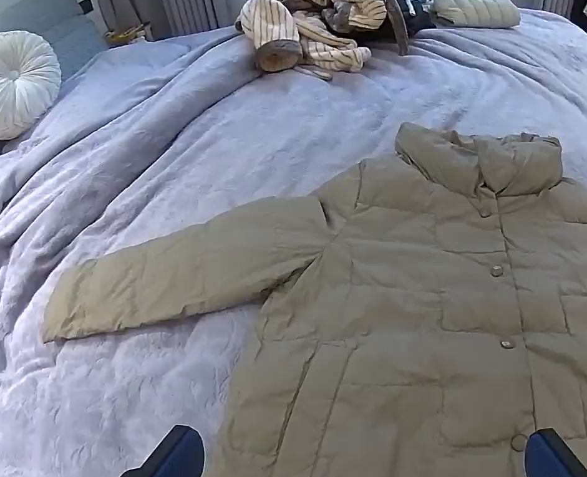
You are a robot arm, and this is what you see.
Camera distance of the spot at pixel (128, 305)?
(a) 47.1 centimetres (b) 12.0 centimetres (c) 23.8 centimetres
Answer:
a
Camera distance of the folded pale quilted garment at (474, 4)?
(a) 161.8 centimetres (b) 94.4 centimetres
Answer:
b
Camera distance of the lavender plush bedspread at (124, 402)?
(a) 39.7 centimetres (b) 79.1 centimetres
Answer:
a
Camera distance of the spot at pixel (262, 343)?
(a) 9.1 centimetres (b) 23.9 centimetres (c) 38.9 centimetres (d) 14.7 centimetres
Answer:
c
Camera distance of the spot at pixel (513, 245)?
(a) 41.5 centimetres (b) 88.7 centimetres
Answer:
a
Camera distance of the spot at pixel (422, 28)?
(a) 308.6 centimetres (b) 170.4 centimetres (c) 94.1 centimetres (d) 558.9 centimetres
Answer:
c
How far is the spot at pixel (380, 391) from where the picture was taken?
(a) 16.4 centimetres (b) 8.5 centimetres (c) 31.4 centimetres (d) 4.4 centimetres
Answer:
c
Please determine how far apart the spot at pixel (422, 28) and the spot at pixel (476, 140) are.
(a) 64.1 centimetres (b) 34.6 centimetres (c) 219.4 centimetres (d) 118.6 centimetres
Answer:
a
